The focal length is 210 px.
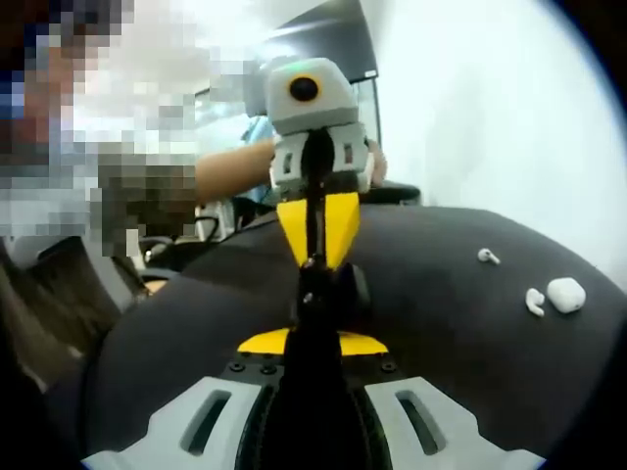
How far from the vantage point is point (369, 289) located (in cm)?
17.7

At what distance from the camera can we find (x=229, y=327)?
13.4cm

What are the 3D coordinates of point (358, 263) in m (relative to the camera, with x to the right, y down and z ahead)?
(0.050, 0.032, 0.229)

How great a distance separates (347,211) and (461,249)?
0.227 meters

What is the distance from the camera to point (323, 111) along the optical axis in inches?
5.76

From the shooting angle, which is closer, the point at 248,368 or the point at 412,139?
the point at 248,368

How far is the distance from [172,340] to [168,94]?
3646mm

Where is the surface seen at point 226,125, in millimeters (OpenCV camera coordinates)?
(-1135, -1441, 2259)

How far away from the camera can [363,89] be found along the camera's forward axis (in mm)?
1914

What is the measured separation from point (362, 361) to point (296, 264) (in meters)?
0.170

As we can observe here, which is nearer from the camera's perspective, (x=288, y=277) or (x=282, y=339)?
(x=282, y=339)

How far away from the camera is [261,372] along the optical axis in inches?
2.62

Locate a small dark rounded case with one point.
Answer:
(341,289)

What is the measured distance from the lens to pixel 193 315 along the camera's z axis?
5.67 inches

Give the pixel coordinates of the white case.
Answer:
(565, 294)

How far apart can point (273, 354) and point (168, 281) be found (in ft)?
0.655

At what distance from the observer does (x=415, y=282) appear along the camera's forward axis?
0.583 ft

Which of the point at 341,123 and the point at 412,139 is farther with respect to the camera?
the point at 412,139

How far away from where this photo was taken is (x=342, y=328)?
12.9cm
